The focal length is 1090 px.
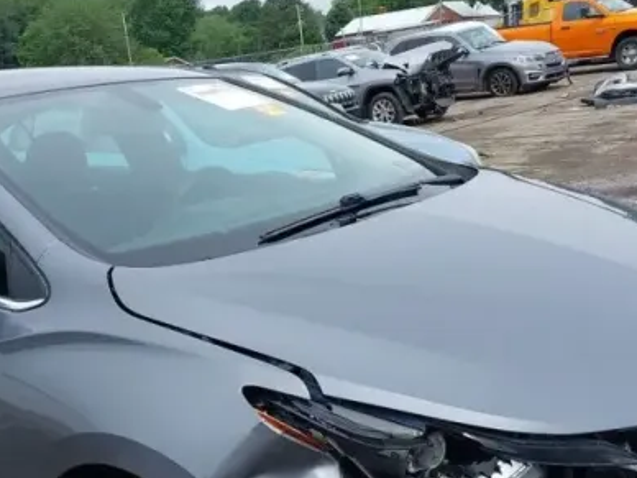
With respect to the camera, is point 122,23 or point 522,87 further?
point 122,23

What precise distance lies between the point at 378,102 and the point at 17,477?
1592 cm

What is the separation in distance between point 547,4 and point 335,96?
11.5 meters

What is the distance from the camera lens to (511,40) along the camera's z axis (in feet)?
83.8

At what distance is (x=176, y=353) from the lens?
2207mm

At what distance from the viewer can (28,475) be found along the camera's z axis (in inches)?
95.6

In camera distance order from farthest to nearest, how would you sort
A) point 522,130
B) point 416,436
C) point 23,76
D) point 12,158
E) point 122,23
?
point 122,23 > point 522,130 > point 23,76 > point 12,158 > point 416,436

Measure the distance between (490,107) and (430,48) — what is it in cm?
300

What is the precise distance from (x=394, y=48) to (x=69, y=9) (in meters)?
38.0

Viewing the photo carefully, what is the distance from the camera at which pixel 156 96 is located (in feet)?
11.4

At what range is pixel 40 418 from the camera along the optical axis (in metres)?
2.37

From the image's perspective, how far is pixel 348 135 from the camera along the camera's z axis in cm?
371

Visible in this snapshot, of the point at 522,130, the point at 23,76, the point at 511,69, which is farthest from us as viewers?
the point at 511,69

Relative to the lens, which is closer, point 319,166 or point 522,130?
point 319,166

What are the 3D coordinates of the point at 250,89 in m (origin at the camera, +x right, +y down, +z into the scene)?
(-0.24, -0.53, 3.88)

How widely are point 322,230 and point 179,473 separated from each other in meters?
0.89

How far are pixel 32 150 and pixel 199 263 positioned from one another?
0.71 metres

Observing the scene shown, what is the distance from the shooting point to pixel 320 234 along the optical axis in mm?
2748

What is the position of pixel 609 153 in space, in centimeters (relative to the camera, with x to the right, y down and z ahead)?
(307, -89, 1187)

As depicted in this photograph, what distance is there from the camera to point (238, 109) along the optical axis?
361 cm

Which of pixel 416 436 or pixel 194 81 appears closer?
pixel 416 436

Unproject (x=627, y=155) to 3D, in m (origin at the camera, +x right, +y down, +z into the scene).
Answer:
(3.18, -0.85, 11.58)

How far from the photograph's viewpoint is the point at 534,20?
2681 cm
